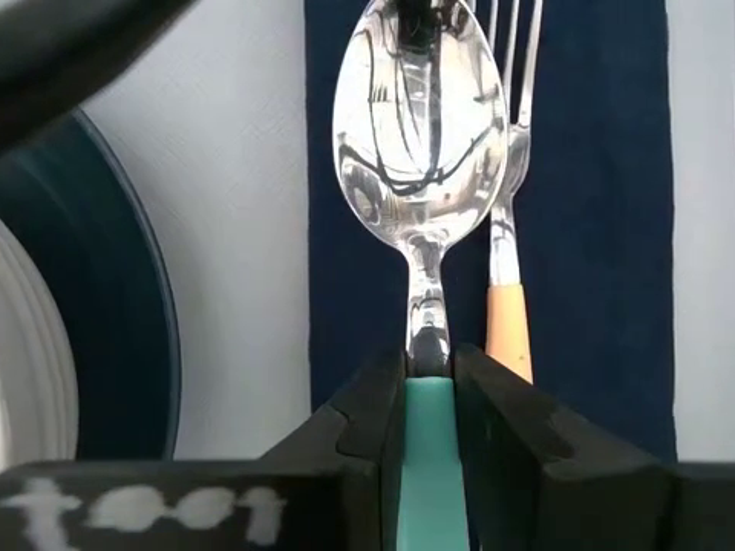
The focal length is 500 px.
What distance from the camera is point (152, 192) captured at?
157mm

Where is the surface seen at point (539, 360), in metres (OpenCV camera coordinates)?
(0.055, 0.027, 0.157)

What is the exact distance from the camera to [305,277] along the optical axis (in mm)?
160

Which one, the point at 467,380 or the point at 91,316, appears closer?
the point at 467,380

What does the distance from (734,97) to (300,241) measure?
0.16 meters

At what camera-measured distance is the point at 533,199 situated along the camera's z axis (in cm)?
15.9

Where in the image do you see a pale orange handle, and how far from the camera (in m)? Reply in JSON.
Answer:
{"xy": [510, 299], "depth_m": 0.155}

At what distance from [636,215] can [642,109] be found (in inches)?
1.40

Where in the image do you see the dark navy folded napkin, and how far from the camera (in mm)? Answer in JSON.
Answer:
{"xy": [591, 230], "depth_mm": 159}

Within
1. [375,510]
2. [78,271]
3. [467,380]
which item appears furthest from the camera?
[78,271]

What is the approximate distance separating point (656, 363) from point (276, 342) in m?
0.12

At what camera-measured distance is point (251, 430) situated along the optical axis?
159mm

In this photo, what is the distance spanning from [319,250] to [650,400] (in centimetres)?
11.9

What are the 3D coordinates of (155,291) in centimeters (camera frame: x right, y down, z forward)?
(-5.6, 0.4, 13.2)

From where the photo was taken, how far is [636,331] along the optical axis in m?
0.16

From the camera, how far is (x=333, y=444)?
6.3 cm

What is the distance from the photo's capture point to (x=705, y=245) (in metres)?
0.17

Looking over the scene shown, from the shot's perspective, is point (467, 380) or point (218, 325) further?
point (218, 325)

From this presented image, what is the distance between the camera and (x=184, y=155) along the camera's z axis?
0.16 m

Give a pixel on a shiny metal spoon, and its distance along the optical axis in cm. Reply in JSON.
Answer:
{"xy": [421, 182], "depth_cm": 11.0}
